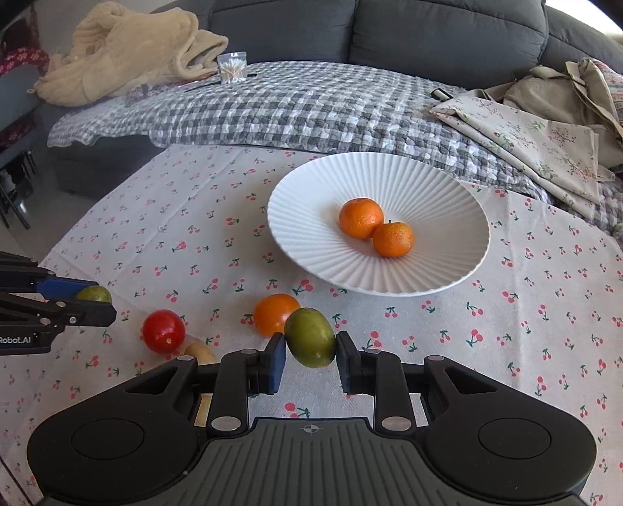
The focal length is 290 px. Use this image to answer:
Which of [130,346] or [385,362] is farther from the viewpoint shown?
[130,346]

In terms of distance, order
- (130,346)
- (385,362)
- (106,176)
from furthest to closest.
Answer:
(106,176), (130,346), (385,362)

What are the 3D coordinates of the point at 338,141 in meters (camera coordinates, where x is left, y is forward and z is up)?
(-0.038, 0.393, 0.187)

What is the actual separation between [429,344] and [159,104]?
73.6cm

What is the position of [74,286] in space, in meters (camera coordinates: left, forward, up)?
(0.187, 0.171, -0.013)

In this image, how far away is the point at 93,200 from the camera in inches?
38.83

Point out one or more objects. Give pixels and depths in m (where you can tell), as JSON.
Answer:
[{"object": "checked quilt", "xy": [272, 109], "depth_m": 0.431}, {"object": "beige blanket", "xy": [116, 51]}, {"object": "white ribbed plate", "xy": [311, 217], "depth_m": 0.285}, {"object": "cotton-swab box", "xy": [231, 67], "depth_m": 0.555}, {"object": "red tomato", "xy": [163, 331], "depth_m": 0.202}, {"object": "orange tomato", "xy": [274, 313], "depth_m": 0.212}]

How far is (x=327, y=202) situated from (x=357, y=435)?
10.75 inches

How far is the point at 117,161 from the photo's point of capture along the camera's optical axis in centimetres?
63.9

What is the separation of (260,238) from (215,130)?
0.292m

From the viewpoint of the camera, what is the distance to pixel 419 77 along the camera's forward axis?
64.8 centimetres

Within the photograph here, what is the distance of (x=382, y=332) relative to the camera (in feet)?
0.726

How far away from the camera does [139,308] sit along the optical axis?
24.6 centimetres

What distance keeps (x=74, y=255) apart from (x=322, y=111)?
42.6 centimetres

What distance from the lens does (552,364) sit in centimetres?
17.9

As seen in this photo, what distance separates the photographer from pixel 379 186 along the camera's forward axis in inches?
12.60

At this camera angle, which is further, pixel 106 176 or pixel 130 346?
pixel 106 176

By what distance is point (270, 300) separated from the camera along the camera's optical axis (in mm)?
219
